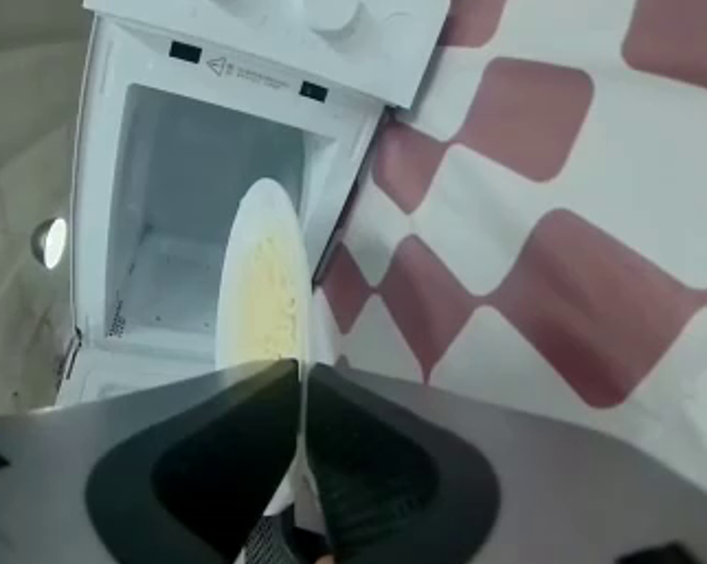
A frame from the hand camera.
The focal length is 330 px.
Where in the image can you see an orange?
No orange in view.

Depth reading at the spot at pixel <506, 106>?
0.174 m.

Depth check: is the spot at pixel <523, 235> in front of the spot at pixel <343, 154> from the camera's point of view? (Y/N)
Y.

